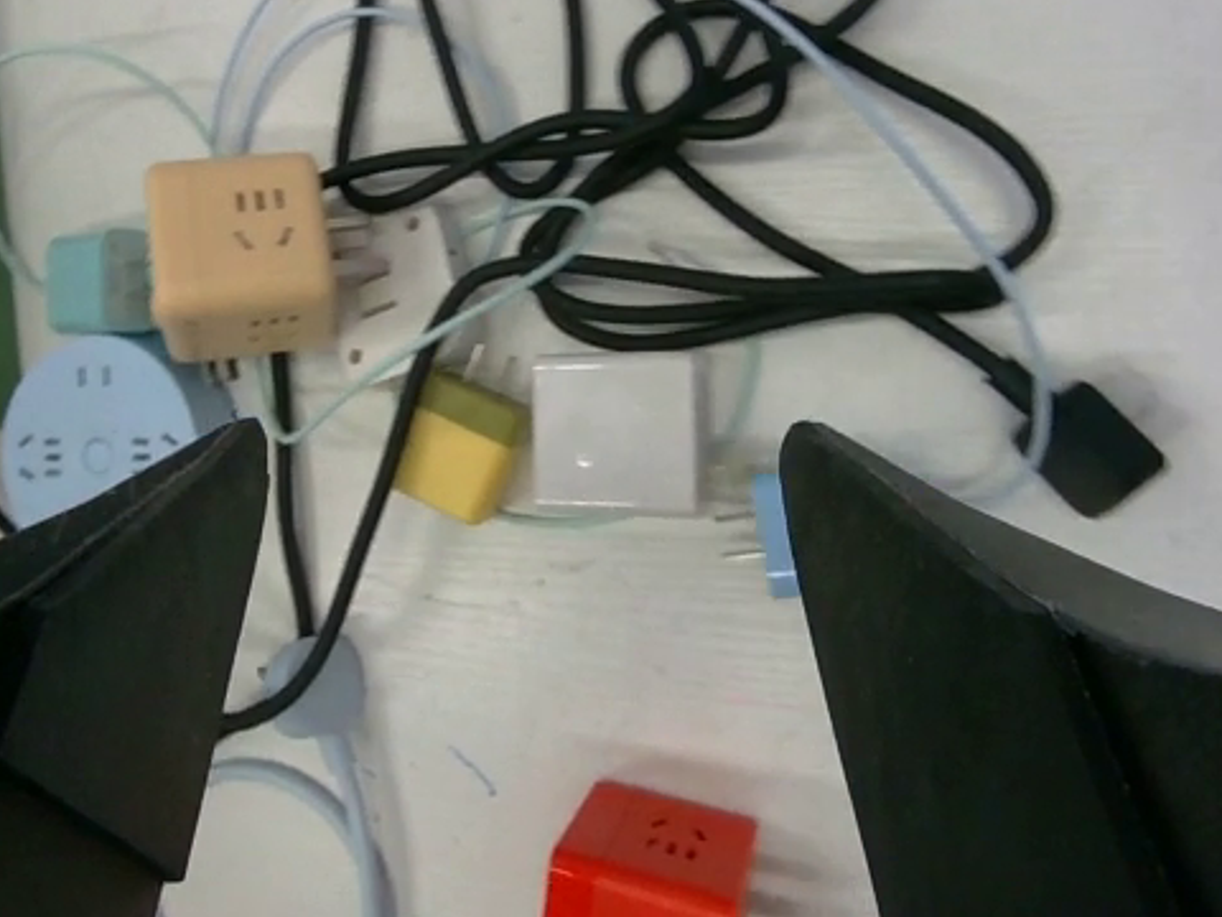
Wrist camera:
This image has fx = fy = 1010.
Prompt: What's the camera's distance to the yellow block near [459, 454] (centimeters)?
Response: 35.0 centimeters or so.

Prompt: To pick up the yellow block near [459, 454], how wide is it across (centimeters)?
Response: roughly 4.0 centimeters

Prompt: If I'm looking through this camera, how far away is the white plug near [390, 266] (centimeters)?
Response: About 37.1 centimeters.

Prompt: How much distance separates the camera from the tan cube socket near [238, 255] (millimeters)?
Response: The depth is 326 millimeters.

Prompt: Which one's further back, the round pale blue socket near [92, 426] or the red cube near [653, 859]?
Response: The round pale blue socket, it's more distant.

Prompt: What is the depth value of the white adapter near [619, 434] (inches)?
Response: 13.0 inches or so.

